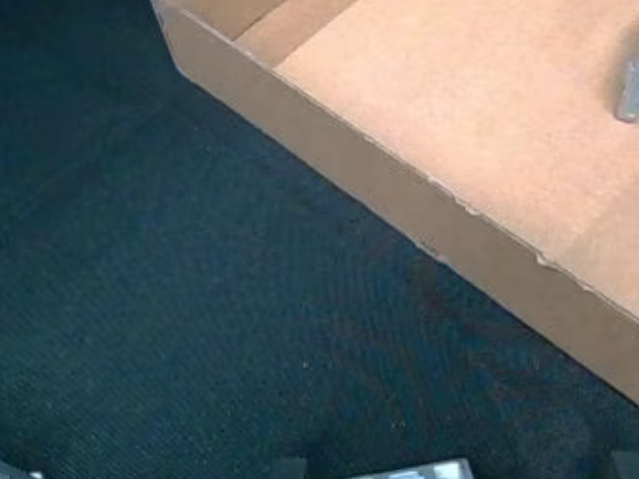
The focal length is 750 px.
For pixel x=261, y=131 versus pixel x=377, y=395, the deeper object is pixel x=261, y=131.
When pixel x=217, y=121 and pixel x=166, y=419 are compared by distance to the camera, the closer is pixel x=166, y=419.
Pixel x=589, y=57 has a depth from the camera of two hundred sixty-three millimetres.
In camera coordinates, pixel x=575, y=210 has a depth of two hundred thirty millimetres.
